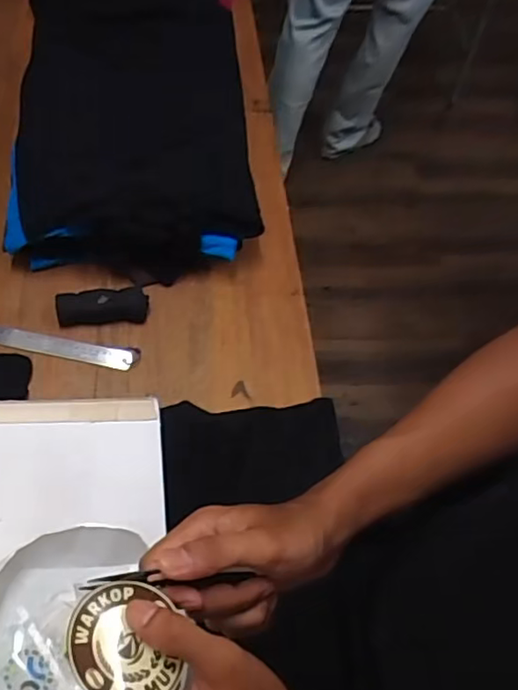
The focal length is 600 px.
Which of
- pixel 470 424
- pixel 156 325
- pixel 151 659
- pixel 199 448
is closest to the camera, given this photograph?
pixel 151 659

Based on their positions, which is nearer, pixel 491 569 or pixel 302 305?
pixel 491 569

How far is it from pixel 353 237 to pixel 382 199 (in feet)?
0.685

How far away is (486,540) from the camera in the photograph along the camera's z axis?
551 mm

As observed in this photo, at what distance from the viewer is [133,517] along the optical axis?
0.542 meters

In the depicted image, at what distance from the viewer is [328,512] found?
0.390m

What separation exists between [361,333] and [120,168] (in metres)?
1.200

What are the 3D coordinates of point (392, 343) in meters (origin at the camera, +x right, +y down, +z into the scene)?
(0.381, 0.009, 1.916)

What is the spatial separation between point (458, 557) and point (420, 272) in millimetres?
1600

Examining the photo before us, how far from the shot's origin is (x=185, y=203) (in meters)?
0.854

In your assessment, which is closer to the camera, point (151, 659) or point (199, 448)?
point (151, 659)

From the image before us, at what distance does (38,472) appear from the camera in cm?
54.8

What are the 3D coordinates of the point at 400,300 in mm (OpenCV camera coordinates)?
(417, -123, 2005)

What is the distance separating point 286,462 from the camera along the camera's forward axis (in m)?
0.738

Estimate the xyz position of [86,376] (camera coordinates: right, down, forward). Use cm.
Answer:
(-23.7, 4.5, 79.4)

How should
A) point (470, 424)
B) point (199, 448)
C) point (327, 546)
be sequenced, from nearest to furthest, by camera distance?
point (327, 546)
point (470, 424)
point (199, 448)

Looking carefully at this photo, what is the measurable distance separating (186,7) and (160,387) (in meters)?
0.684

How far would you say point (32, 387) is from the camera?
0.767m

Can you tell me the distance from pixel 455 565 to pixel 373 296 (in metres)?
1.496

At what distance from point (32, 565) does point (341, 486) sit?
28.6cm

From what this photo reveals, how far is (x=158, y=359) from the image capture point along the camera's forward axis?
32.71 inches

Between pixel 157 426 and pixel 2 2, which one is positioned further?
pixel 2 2

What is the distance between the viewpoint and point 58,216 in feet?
2.651
